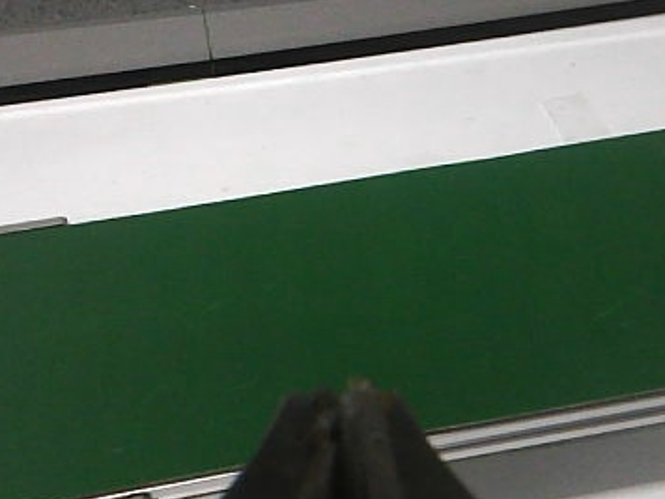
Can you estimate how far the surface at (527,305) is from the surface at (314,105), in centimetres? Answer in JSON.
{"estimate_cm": 26.3}
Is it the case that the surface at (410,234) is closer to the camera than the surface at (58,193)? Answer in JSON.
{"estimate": true}
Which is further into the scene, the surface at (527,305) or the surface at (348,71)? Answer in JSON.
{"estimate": "surface at (348,71)"}
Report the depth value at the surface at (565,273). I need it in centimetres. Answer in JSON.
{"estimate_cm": 40.6}
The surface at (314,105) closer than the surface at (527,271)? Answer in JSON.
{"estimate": false}
